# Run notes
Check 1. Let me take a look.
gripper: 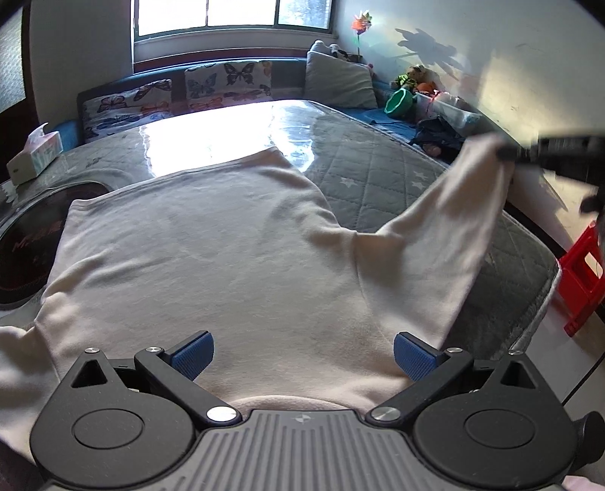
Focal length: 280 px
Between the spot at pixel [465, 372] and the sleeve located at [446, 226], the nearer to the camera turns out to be the spot at pixel [465, 372].
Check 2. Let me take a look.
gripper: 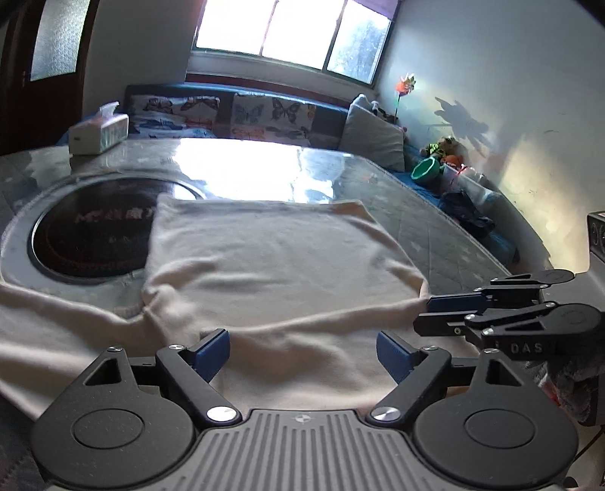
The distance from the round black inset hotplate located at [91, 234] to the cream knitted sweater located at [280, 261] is 21.2 centimeters.
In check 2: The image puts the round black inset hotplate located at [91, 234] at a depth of 23.8 centimeters.
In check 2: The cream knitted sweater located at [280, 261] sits 27.2 centimeters from the camera.
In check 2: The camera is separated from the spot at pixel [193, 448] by 4.6 centimeters.
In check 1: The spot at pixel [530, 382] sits 6.2 centimeters from the camera.
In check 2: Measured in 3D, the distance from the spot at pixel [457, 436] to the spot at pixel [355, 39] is 351.5 centimeters.
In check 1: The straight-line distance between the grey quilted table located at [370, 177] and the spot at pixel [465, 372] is 31.6 centimeters.
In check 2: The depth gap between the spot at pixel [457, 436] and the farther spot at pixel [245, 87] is 189.9 centimeters.
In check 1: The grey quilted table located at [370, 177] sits 35.5 centimeters from the camera.
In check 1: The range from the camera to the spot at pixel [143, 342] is 15.9 centimeters.
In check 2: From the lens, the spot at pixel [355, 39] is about 237.5 centimeters away.
